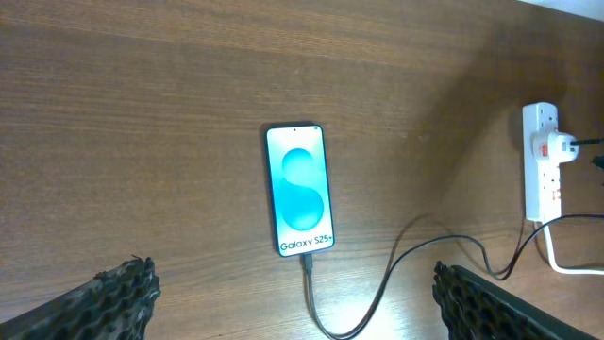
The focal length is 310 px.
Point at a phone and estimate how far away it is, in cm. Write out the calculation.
Location: (296, 160)
Endpoints: (293, 126), (306, 252)
Size in pixels = sqrt((306 - 293)**2 + (252 - 126)**2) = 127 px
Real size ~ 15.7 cm
Depth = focal length * real size / size in pixels = 310 * 15.7 / 127 = 38.3 cm
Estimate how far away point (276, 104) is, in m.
0.39
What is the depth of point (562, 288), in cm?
57.2
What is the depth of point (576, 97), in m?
0.61
